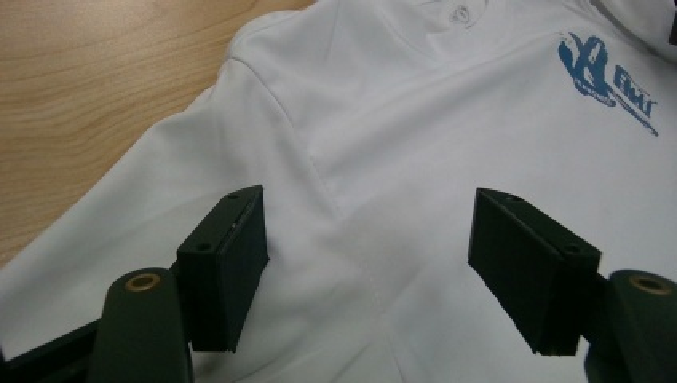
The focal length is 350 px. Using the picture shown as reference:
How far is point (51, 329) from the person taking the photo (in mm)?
83

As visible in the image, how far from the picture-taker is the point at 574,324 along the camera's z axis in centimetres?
6.7

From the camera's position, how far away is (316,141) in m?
0.13

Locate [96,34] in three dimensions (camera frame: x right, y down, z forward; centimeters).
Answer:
(-8.7, -5.6, 12.3)

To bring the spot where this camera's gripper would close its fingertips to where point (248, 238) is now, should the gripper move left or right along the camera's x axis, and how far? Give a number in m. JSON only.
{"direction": "left", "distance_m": 0.030}

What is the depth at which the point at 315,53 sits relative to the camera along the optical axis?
0.15 meters

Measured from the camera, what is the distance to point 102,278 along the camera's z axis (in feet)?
0.30

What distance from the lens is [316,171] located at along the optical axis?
0.12m

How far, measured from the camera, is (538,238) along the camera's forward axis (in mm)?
70

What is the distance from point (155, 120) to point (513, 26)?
0.21m

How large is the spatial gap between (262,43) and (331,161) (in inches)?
2.40

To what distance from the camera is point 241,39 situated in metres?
0.14

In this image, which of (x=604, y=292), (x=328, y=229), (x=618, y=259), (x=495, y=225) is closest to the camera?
(x=604, y=292)

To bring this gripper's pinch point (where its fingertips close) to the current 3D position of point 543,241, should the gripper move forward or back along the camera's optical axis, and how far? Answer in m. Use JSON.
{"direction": "back", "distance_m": 0.044}

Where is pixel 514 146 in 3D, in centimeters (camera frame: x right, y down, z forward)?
(8.3, -2.2, 16.3)

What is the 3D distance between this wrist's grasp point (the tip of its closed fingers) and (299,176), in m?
0.03

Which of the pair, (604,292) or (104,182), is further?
(104,182)

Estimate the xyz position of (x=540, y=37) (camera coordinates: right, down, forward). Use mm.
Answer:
(126, -96, 214)

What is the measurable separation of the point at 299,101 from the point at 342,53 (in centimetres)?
3.8

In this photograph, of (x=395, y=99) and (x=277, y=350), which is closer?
(x=277, y=350)

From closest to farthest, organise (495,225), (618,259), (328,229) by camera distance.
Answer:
(495,225)
(328,229)
(618,259)

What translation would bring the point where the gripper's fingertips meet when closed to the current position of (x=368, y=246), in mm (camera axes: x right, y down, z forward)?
(0, 11, 4)

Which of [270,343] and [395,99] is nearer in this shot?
[270,343]

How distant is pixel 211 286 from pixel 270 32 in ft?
0.40

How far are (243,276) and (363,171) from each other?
68 mm

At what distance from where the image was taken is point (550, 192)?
15.7cm
